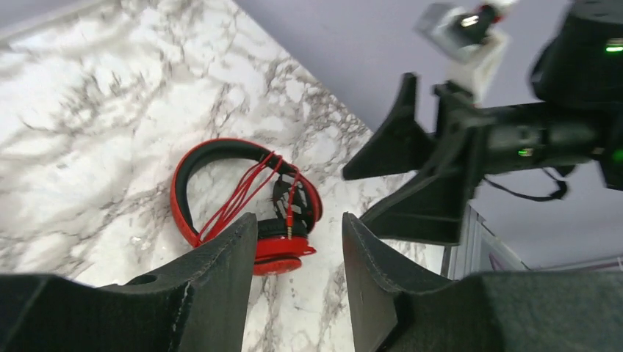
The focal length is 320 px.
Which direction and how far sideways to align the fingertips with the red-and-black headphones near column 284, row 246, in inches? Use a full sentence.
The lateral offset of the red-and-black headphones near column 284, row 246 from the gripper fingertips is 1.0 inches to the left.
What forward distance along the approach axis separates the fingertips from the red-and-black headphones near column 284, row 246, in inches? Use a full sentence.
Counting only the direction the gripper points, the red-and-black headphones near column 284, row 246 is ahead of the jaw tips by 3.4 inches.
